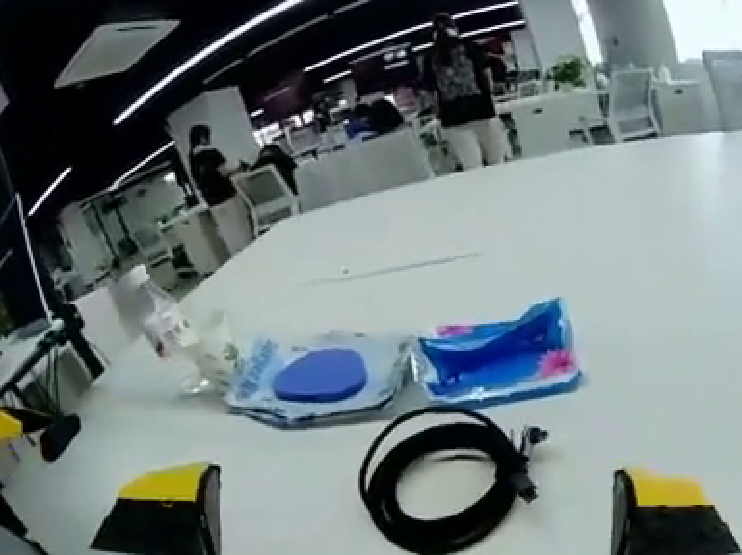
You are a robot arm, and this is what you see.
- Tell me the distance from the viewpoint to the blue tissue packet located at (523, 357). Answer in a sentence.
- It's roughly 33.9 centimetres from the lens.
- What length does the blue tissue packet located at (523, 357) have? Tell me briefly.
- Roughly 13.4 centimetres.
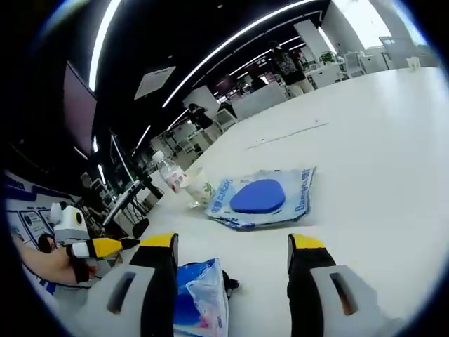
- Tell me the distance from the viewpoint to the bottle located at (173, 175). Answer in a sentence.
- It's roughly 35.3 centimetres from the lens.
